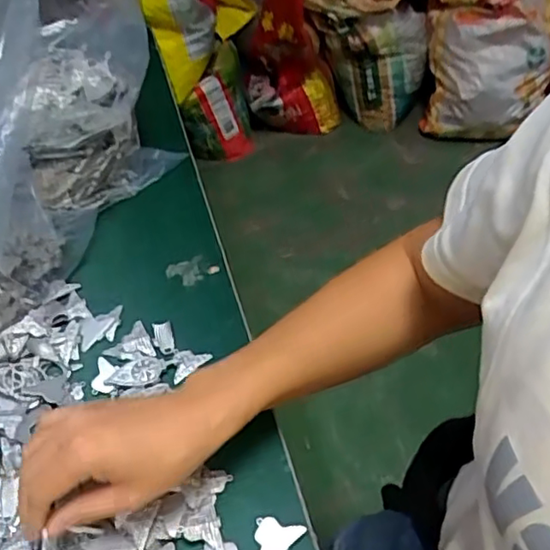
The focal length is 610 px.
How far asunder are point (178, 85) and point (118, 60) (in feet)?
3.877

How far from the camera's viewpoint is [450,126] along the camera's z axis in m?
1.840

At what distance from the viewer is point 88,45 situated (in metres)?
0.588

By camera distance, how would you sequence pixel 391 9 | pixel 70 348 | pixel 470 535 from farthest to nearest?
pixel 391 9
pixel 70 348
pixel 470 535

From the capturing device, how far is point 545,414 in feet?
0.846

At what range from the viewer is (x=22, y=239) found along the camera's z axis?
521 millimetres

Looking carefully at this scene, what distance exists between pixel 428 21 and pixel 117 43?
1.473 meters

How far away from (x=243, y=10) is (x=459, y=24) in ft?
2.252

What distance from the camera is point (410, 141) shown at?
6.272 ft

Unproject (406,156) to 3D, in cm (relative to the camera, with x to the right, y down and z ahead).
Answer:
(38.3, -34.4, 189.4)

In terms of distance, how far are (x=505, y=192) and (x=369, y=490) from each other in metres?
0.967

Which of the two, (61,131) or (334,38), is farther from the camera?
(334,38)

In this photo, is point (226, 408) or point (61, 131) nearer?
point (226, 408)

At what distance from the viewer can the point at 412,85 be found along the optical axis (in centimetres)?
188.7

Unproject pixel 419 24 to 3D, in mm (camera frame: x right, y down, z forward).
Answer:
(399, -702, 1840)

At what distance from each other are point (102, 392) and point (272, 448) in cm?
13.9

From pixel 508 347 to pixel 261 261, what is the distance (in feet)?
4.463

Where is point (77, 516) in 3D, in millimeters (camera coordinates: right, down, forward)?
(-115, 140, 334)

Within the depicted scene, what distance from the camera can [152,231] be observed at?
58.0 centimetres

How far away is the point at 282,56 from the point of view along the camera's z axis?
1760 mm

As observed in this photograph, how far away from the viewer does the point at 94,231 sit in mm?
573

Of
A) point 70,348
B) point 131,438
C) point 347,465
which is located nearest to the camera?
point 131,438

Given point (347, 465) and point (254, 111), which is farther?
point (254, 111)
